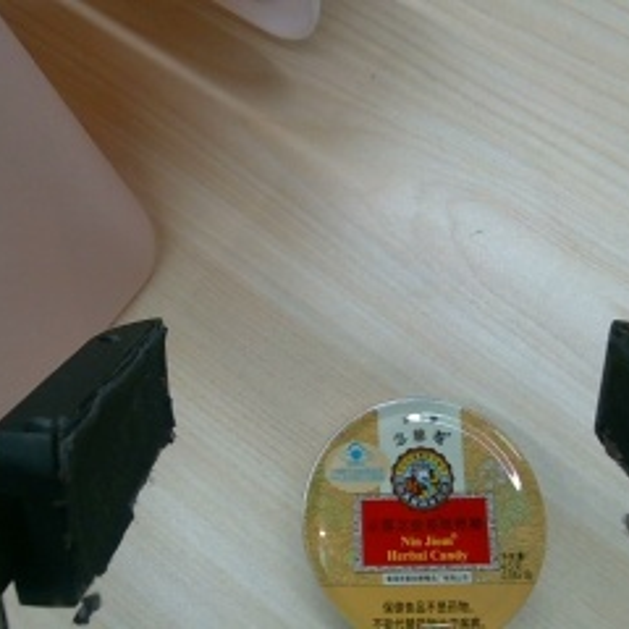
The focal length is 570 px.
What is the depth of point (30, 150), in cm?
12.2
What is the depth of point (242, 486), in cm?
19.0
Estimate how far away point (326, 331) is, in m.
0.202
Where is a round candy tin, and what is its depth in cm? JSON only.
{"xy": [423, 494], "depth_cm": 16.4}
